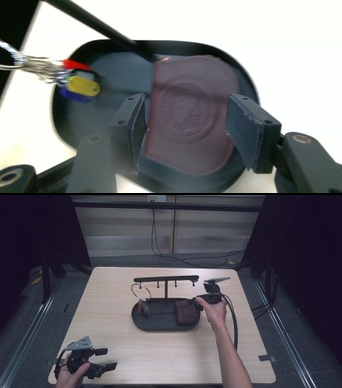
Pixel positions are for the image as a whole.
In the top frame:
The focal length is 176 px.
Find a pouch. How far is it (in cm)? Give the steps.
Position in the image: (190, 100)
Endpoints: (187, 173), (198, 55)
Apparent span = sqrt((198 - 187)^2 + (173 - 55)^2) = 119 px
Physical span: about 10.5 cm
Distance from the camera = focal length * physical span / apparent span = 176 * 10.5 / 119 = 15.5 cm
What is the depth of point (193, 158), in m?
0.154
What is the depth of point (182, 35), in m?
0.219
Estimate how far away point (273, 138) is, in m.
0.070
